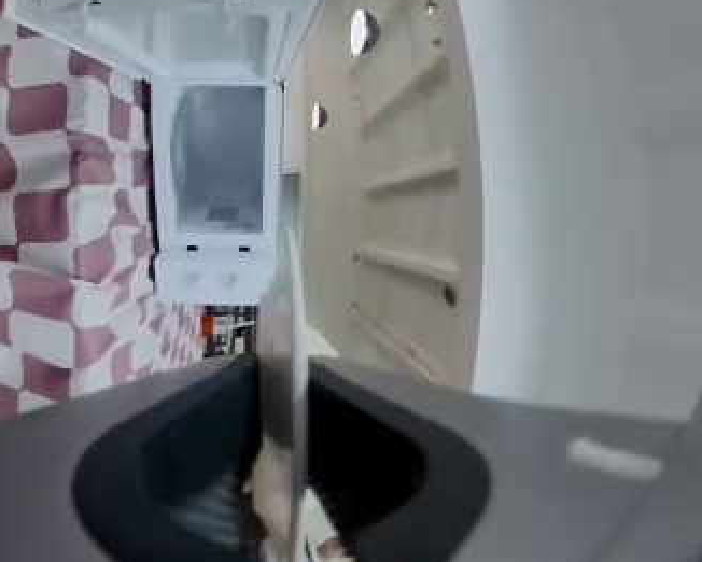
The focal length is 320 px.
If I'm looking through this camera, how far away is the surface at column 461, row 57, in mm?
1608 millimeters.

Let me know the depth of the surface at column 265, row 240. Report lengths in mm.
616 millimeters.

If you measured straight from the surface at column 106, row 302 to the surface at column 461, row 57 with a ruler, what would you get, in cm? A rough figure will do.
206 centimeters.

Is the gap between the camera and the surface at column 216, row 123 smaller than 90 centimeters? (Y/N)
Y.

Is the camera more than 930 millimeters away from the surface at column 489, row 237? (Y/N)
Y.

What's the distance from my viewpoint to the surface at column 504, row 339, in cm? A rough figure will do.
196 centimeters.

